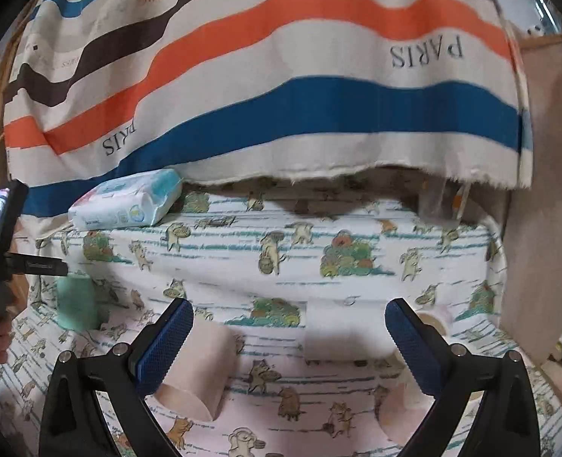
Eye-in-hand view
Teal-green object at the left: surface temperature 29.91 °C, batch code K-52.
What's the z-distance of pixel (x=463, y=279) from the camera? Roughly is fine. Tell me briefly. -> Approximately 292 millimetres.
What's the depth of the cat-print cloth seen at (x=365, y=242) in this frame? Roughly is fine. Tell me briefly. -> I'd estimate 281 millimetres.
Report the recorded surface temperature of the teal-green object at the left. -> 29.91 °C
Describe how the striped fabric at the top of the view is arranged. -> It is draped in loose, wavy folds over the surface behind the objects.
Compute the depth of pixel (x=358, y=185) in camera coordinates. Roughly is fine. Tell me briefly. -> Around 403 millimetres.
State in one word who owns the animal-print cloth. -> Unknown
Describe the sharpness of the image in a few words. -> Slightly soft, with limited fine detail
